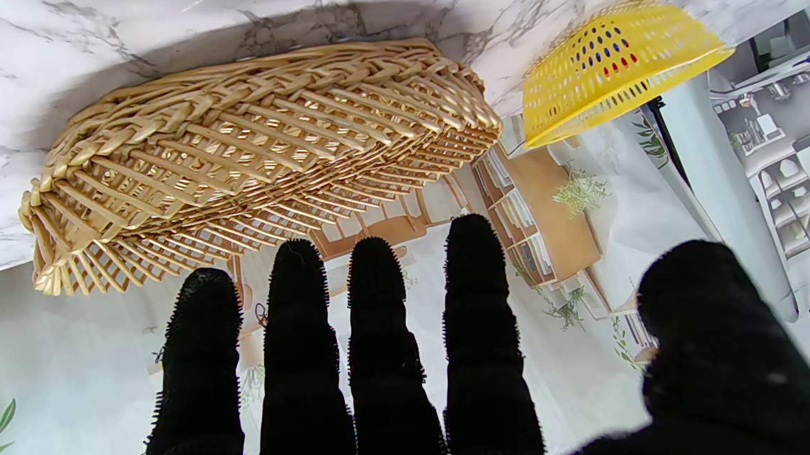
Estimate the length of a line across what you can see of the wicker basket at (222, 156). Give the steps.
Physical size ~ 26.4 cm
Opposite edges: (21, 220), (481, 82)
Apparent size = sqrt((481 - 21)**2 + (220 - 82)**2) = 480 px
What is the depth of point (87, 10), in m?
0.139
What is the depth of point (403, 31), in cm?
23.5
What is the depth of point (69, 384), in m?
0.527
